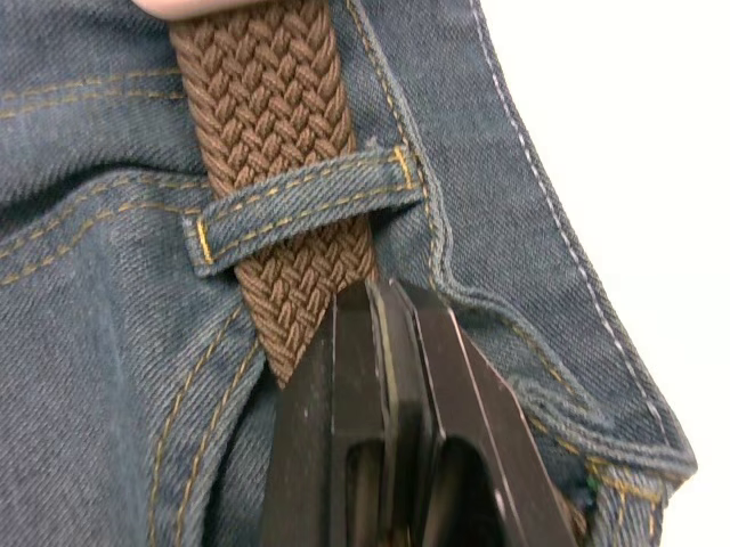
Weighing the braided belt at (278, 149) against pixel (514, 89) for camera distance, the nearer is the braided belt at (278, 149).
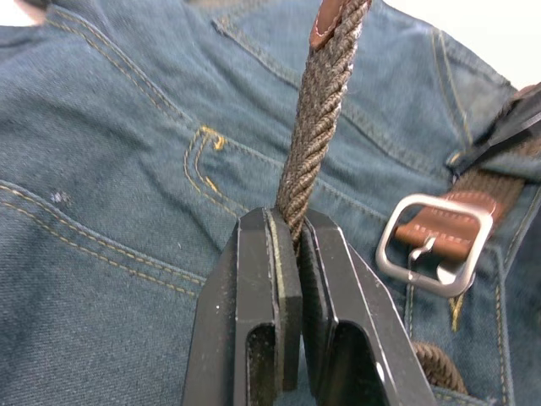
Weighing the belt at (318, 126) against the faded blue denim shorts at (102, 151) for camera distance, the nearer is the belt.
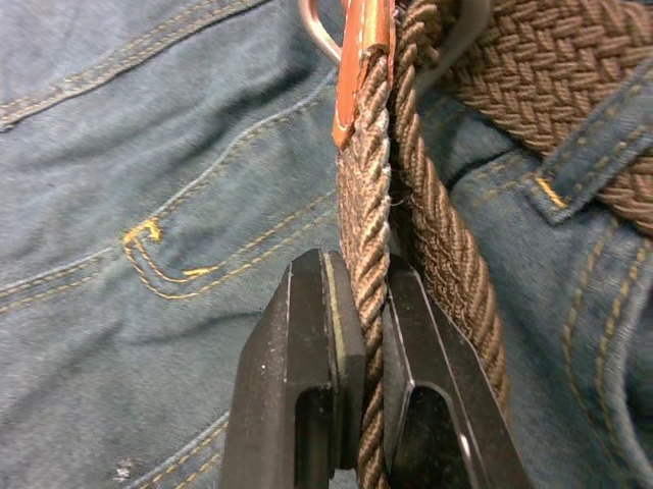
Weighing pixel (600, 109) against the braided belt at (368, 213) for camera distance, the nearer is the braided belt at (368, 213).
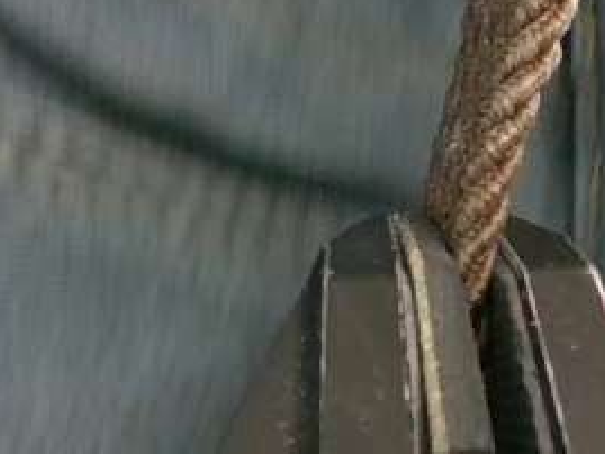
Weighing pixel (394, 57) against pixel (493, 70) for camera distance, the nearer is pixel (493, 70).
